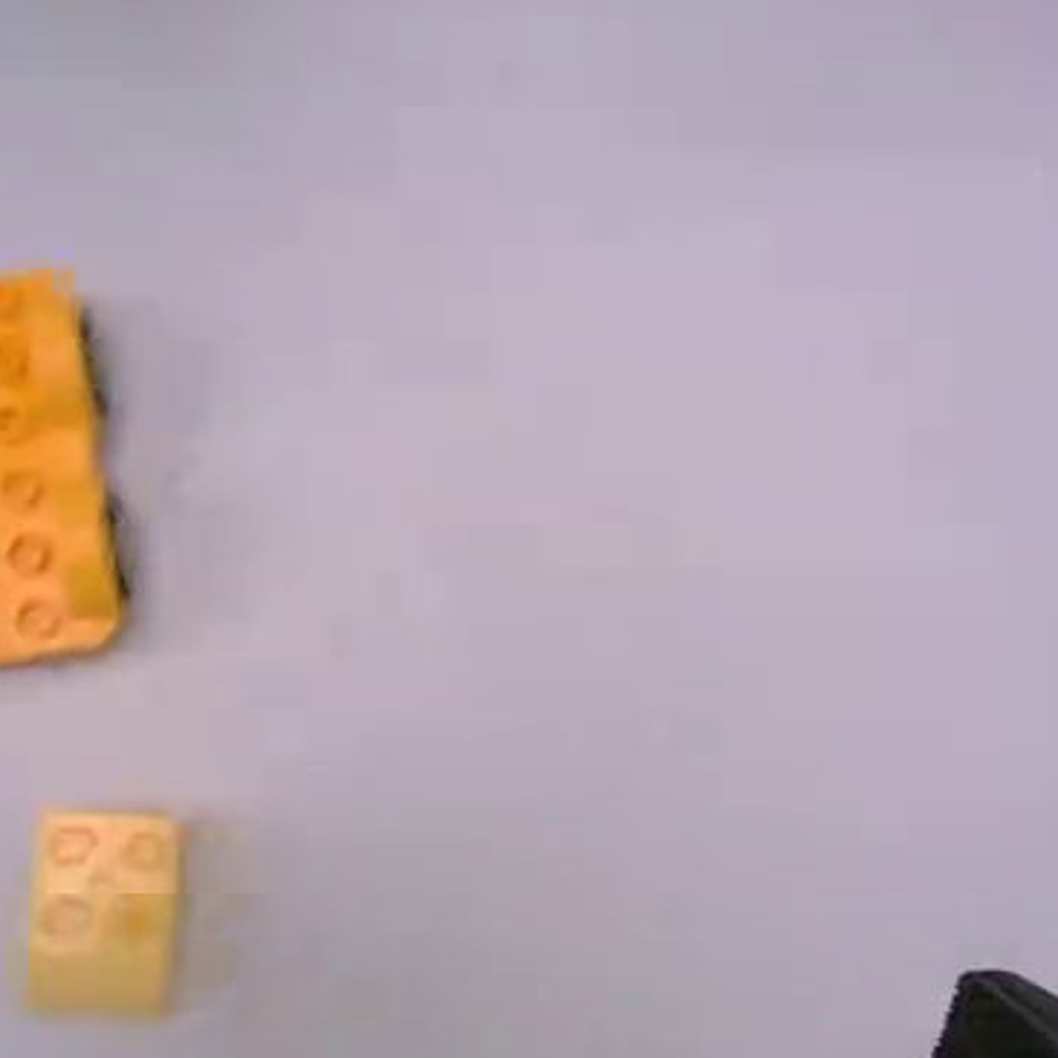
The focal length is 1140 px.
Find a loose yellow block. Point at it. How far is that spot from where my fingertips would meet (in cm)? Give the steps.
Where the fingertips would meet: pixel (410, 1044), depth ≈ 9.5 cm
Loose yellow block: pixel (102, 914), depth ≈ 25.3 cm
Forward = object depth - fingertip depth = 25.3 - 9.5 = 15.8 cm
Right of the fingertips ≈ -6.8 cm
Down from the fingertips ≈ 2.9 cm
Straight-line distance = √(forward² + right² + down²) = √(15.8² + (-6.8)² + 2.9²) = 17.4 cm
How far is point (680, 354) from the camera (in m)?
0.32
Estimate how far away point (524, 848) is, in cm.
29.0
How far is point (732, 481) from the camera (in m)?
0.32
